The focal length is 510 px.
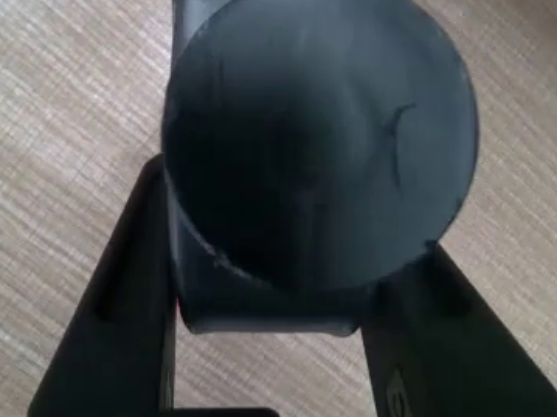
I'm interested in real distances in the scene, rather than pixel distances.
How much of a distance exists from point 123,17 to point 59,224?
0.075 meters

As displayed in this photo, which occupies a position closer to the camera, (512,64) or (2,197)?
(2,197)

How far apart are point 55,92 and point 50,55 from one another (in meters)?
0.013

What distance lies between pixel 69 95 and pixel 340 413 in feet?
0.497

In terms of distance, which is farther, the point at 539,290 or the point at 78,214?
the point at 539,290

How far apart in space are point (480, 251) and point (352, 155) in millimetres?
159

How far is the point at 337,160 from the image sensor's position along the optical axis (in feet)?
0.217

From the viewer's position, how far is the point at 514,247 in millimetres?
212

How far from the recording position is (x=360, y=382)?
19.7 centimetres

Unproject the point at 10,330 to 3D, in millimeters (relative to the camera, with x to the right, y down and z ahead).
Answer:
(-90, 42, 163)

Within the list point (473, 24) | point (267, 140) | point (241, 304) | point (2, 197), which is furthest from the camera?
point (473, 24)

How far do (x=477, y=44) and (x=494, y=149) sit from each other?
4.1 centimetres

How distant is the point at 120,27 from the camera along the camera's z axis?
170 mm

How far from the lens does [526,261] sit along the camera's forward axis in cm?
21.3

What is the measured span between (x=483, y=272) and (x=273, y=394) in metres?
0.094

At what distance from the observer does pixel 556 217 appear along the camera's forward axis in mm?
217

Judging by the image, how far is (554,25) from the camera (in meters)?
0.214

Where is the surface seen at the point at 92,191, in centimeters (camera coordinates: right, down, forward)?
(-6.4, -0.6, 16.9)

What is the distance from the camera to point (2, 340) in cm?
16.2

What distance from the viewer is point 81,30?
6.57 inches

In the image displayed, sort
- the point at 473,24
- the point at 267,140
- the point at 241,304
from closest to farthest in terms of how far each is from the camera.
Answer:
the point at 267,140 → the point at 241,304 → the point at 473,24

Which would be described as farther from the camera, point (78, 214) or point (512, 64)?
point (512, 64)

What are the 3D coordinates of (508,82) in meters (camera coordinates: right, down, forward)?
(0.089, -0.049, 0.209)
